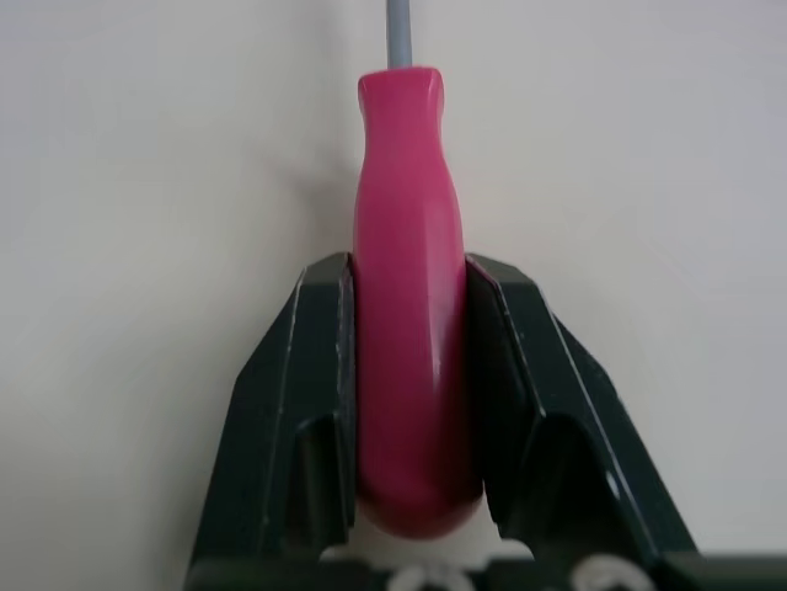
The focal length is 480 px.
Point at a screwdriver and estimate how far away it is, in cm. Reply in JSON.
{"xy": [419, 480], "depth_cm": 6.6}
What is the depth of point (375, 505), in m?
0.068
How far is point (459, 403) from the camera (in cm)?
7.0
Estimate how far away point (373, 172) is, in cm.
8.8
